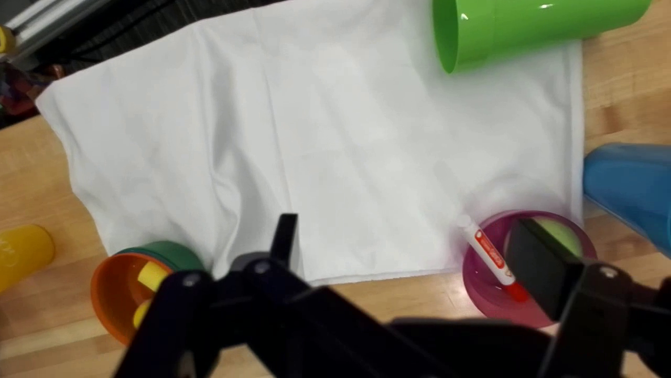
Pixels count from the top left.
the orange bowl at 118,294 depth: 17.9 in.
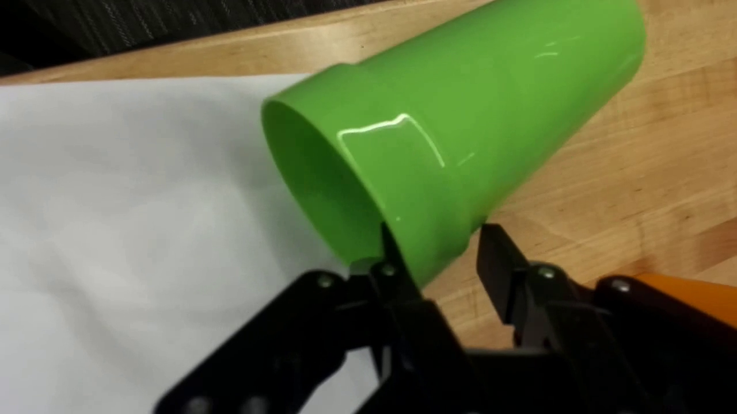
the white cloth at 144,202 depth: 7.3 in.
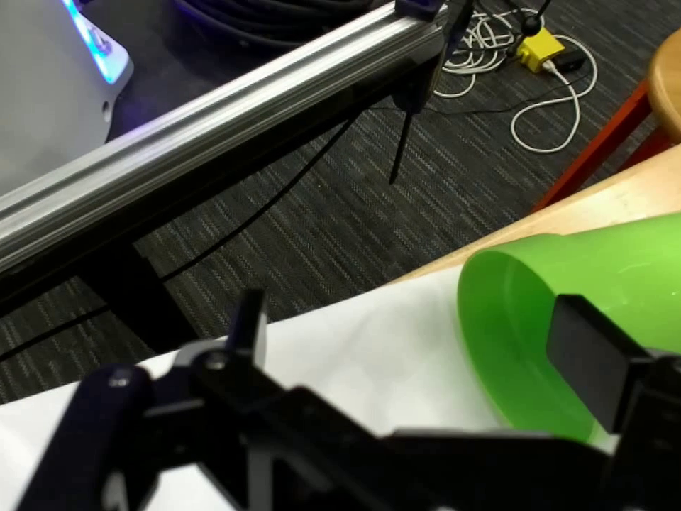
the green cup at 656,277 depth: 8.0 in.
